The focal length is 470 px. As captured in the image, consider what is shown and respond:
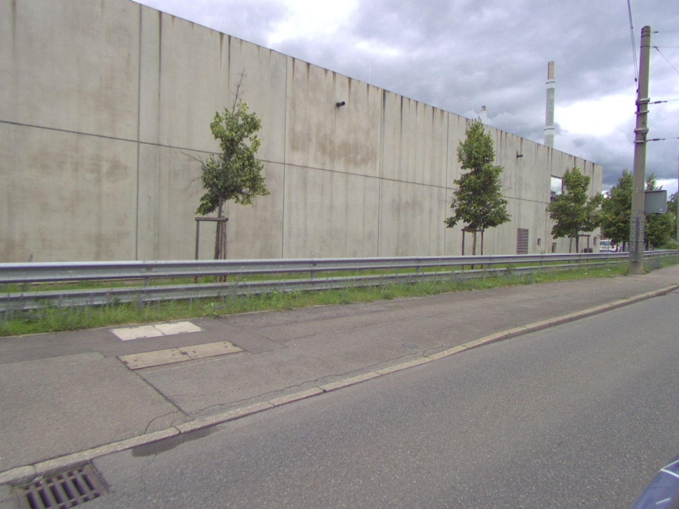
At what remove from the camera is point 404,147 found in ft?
68.4

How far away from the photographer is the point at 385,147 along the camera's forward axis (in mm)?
19852

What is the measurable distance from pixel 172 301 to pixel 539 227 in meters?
28.2

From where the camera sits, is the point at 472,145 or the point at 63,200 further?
the point at 472,145

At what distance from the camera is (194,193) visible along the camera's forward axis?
536 inches

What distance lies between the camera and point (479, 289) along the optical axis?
44.1 feet

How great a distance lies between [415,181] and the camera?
21.5 meters

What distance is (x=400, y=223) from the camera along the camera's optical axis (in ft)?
68.5

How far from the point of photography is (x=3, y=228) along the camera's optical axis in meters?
10.2

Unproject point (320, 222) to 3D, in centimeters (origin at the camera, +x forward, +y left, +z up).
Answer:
(1739, 75, 114)

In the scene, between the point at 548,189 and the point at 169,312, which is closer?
the point at 169,312

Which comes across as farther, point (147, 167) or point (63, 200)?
point (147, 167)

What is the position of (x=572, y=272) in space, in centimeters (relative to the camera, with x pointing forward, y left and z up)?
(1978, -937, -67)

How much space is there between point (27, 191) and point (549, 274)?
16935mm

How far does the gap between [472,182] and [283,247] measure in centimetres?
745

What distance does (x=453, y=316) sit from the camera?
9.12m

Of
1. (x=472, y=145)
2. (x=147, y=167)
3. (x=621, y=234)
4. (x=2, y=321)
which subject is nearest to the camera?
(x=2, y=321)

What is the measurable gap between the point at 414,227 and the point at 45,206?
49.6 feet

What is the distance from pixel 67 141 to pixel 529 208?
26711 millimetres

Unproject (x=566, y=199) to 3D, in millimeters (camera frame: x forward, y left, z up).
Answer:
(25716, -11967, 2828)

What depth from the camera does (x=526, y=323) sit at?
8.71m

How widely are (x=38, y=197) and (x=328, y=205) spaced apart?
9759mm

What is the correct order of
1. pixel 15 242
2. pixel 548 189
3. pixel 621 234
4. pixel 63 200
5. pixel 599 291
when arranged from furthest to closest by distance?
pixel 621 234 → pixel 548 189 → pixel 599 291 → pixel 63 200 → pixel 15 242
